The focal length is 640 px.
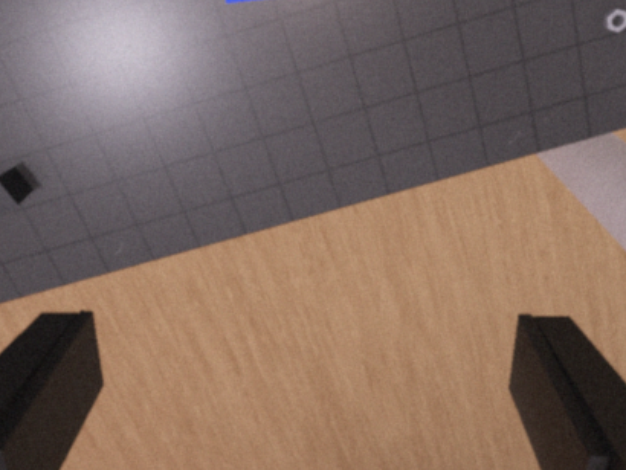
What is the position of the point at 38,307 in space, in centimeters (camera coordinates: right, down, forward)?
(-56.9, 15.0, 135.8)

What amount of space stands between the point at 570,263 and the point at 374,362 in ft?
1.52

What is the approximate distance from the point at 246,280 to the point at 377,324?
11.67 inches

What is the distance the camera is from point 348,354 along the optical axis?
1.42 metres

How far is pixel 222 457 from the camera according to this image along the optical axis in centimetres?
155.5

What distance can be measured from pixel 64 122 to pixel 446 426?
4.229ft

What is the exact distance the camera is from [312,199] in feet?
1.54

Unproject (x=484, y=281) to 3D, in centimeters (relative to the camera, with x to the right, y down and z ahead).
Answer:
(35.7, 9.6, 133.9)

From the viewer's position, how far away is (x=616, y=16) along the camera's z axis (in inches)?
16.21

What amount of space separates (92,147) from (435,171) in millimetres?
244

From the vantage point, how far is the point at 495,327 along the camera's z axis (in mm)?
1392

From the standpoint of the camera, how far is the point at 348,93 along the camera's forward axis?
0.43 meters

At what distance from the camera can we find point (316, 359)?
1426 mm

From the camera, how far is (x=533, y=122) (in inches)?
17.52
